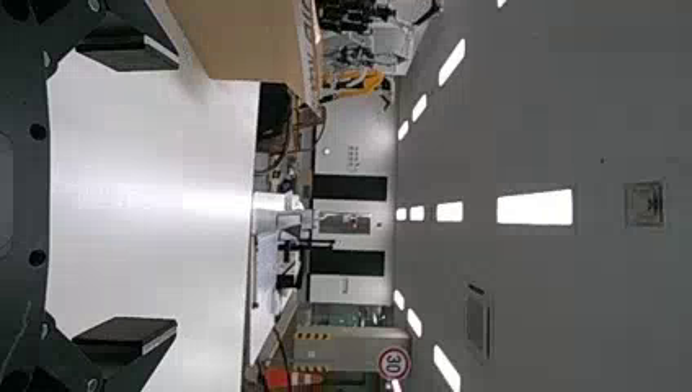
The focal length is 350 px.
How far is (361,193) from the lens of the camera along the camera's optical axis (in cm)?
1046.6

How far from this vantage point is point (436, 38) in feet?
21.760

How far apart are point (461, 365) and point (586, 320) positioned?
280.0cm

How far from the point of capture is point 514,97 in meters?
3.543

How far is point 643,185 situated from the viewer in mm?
1969

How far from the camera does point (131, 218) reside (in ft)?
1.108

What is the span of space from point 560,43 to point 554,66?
175 mm

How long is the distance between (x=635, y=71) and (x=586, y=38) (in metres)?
0.581

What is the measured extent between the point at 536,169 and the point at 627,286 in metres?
1.298

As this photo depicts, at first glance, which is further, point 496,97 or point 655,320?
point 496,97

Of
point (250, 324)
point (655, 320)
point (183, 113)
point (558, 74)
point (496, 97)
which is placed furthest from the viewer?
point (496, 97)

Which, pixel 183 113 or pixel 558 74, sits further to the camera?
pixel 558 74

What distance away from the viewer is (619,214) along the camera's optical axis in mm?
2140

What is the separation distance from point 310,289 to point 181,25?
401.32 inches

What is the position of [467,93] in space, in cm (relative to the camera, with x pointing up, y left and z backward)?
(141.6, -169.9, -494.3)

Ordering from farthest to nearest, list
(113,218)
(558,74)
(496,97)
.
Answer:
(496,97), (558,74), (113,218)

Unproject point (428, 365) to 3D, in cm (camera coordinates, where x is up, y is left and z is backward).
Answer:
(-309.1, -148.5, -637.1)

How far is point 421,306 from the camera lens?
7.061m

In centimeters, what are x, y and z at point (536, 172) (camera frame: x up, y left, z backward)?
(19.8, -167.5, -310.4)

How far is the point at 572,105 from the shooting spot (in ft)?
8.665

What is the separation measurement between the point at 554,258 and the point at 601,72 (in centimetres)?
141.0

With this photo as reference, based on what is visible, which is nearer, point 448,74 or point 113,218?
point 113,218

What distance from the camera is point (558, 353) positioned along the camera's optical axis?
269.1 centimetres
